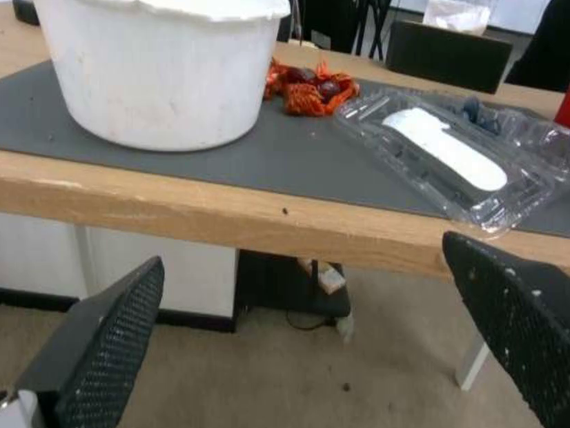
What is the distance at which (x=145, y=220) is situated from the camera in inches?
9.06

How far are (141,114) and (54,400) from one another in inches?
8.59

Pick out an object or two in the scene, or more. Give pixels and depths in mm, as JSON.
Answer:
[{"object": "white bowl", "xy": [156, 57], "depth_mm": 233}]

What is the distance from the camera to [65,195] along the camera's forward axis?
0.731 ft

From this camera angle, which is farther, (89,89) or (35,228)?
(35,228)

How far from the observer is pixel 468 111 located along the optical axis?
0.42 m

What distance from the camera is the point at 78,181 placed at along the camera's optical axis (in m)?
0.23

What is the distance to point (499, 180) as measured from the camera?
284 millimetres

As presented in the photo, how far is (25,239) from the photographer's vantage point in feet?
3.29

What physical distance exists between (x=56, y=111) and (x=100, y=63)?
0.10m

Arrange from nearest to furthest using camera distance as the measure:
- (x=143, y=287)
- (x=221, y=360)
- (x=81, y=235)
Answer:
1. (x=143, y=287)
2. (x=81, y=235)
3. (x=221, y=360)

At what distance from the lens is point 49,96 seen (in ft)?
1.07

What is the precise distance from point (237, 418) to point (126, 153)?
0.84m

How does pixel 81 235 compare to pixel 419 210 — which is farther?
pixel 81 235

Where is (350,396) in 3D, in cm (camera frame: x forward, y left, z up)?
(107.0, -21.0, -43.8)

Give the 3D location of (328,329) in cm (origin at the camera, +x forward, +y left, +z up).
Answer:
(125.2, -16.3, -32.3)

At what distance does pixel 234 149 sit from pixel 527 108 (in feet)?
2.12

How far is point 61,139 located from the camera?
0.27m
